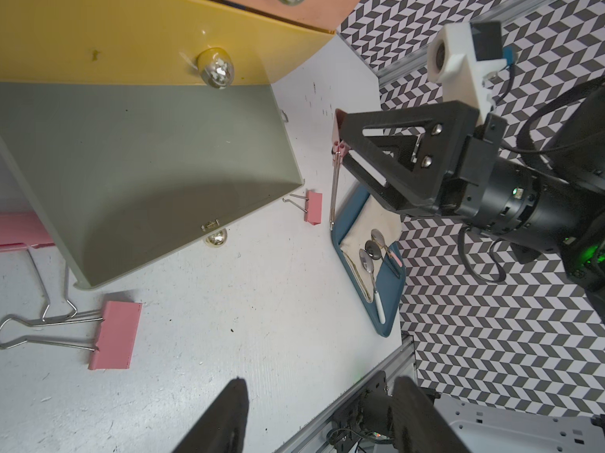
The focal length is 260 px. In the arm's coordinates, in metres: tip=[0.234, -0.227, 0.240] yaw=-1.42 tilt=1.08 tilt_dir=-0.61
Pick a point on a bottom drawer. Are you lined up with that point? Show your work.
Bottom drawer: pixel (132, 164)
Spot straight below the gripper: (307, 383)
Offset right in the picture ≈ -0.012 m
Offset up in the picture ≈ 0.131 m
Picture right, in the arm's axes = (cos(yaw), sin(yaw)) = (cos(-1.42), sin(-1.42)) = (0.150, -0.989)
Picture up, in the arm's axes = (-sin(yaw), cos(yaw)) = (0.989, 0.150)
Move = offset right × picture right + offset up × picture up = -0.012 × (0.150, -0.989) + 0.131 × (0.989, 0.150) = (0.128, 0.032) m
Goal = tip + move = (0.234, -0.227) + (0.128, 0.032) = (0.362, -0.195) m
Length of the move = √(0.128² + 0.032²) = 0.132 m
Lined up (within 0.02 m)? 0.132 ≥ 0.02, so no
